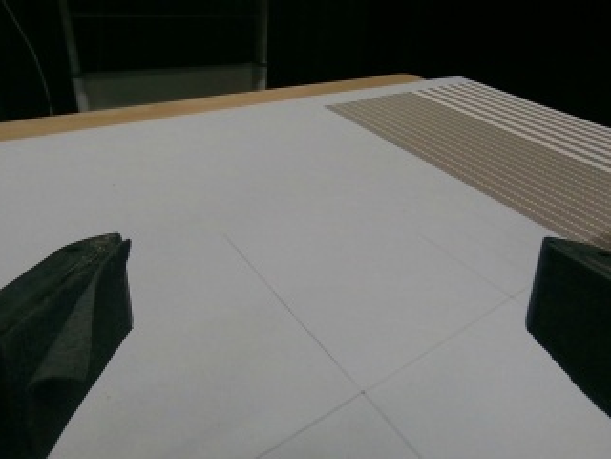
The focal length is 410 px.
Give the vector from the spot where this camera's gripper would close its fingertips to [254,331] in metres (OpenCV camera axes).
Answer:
(-0.031, 0.045, 0.095)

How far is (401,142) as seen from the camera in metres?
0.423

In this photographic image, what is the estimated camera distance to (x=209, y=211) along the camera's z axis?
0.955 ft

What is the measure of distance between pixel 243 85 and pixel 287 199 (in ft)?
4.911

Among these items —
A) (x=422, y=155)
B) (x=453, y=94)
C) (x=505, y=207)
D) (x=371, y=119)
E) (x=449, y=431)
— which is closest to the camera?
(x=449, y=431)

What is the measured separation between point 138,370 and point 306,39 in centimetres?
172.9

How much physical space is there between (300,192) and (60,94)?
145.0 cm

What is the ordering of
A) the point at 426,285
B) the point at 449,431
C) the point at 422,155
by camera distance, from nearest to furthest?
1. the point at 449,431
2. the point at 426,285
3. the point at 422,155

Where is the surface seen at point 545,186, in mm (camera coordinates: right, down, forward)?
(211, -38, 373)

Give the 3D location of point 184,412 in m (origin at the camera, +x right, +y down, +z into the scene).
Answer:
(-0.050, 0.075, 0.168)

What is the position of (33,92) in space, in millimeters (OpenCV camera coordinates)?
(-926, -465, 1353)

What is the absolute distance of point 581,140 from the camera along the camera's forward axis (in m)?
0.473

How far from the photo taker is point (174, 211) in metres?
0.286

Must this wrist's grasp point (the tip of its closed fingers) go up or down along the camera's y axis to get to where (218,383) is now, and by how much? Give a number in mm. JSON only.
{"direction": "down", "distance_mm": 62}

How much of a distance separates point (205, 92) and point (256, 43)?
0.286 metres

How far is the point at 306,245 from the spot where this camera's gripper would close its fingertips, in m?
0.158

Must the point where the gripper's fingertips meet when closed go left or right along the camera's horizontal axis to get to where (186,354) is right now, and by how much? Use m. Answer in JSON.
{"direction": "left", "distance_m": 0.062}

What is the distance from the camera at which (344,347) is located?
0.681 ft

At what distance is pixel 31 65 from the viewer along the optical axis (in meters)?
1.315

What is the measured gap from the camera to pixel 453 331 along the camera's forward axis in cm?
22.4

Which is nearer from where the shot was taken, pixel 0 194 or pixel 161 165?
pixel 0 194

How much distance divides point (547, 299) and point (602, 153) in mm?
454

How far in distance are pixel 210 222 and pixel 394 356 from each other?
0.484 feet

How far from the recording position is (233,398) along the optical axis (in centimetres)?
17.7

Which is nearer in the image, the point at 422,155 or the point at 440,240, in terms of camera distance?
the point at 440,240

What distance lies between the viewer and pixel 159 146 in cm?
36.4

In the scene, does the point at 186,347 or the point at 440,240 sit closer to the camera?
the point at 186,347
